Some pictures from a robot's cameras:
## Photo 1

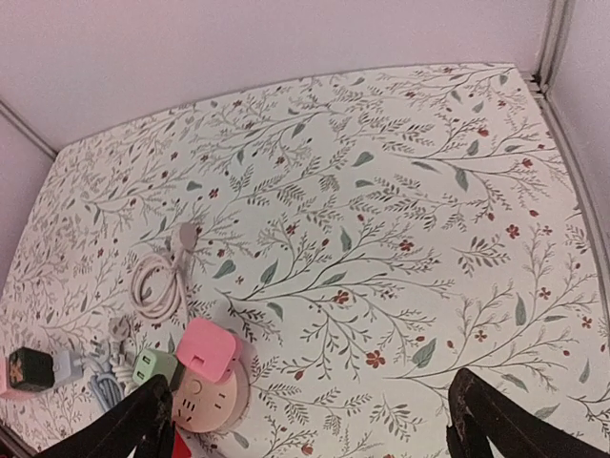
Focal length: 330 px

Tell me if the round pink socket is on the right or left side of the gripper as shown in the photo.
left
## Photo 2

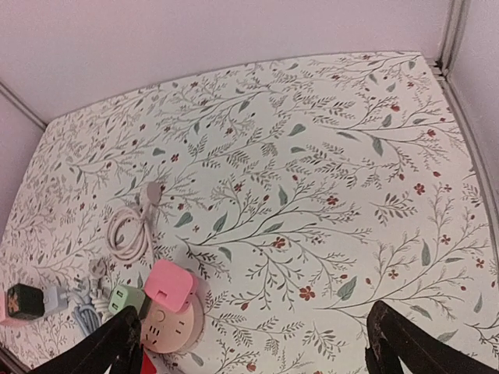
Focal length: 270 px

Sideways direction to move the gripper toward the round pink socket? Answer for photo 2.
left
